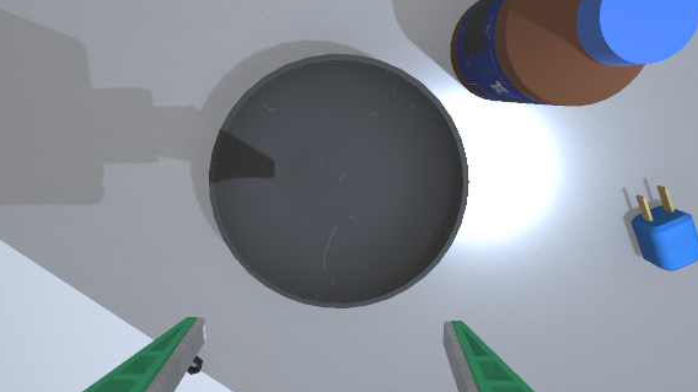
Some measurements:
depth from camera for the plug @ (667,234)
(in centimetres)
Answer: 24.7 centimetres
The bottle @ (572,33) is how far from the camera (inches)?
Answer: 5.7 inches
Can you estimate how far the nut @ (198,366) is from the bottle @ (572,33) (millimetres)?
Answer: 269 millimetres
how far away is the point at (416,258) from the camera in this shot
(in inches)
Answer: 9.9 inches
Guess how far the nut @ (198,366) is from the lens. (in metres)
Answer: 0.283 metres
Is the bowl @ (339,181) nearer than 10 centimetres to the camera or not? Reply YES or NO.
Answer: NO
